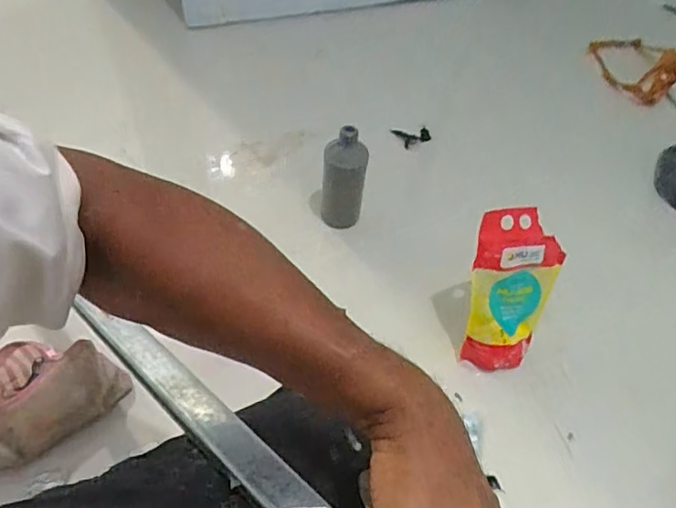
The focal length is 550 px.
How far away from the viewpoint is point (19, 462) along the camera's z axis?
719mm

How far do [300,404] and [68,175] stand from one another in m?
0.258

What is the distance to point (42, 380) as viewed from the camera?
0.728 m

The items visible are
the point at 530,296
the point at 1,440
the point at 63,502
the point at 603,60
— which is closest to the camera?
the point at 63,502

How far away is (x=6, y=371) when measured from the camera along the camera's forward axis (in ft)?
2.425

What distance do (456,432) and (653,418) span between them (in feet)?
2.557

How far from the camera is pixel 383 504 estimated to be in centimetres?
29.2

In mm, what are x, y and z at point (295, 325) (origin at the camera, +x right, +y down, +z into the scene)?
(-24, 41, 316)

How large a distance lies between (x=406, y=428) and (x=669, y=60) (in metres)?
1.365

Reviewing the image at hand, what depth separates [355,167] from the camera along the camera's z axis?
95.5 centimetres

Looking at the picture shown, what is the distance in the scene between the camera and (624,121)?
4.251 feet

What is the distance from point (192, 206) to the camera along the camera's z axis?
13.40 inches

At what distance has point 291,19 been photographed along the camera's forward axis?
1.397 metres

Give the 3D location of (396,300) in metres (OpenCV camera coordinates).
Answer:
(0.100, 0.078, 0.939)

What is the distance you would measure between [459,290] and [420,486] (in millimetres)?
670

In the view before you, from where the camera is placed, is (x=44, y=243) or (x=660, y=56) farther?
(x=660, y=56)

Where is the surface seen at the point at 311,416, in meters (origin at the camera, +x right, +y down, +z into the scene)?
(-0.022, 0.130, 0.445)

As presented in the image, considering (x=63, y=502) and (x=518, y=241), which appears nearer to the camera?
(x=63, y=502)

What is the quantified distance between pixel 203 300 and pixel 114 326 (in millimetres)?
216

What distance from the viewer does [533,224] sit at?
779mm

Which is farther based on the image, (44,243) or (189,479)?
(189,479)

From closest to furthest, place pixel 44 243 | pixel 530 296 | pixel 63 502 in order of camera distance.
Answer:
pixel 44 243
pixel 63 502
pixel 530 296

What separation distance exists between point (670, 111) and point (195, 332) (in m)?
1.360
